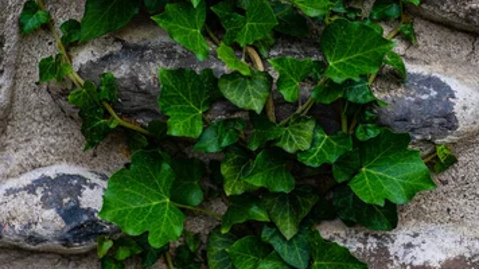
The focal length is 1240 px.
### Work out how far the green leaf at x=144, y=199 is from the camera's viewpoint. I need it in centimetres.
82 cm

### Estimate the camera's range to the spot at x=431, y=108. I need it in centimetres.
81 cm

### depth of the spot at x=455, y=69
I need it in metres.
0.82 m

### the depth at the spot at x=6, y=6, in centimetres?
86 cm

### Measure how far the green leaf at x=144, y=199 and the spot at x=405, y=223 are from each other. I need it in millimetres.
175 mm

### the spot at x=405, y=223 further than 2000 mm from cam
No

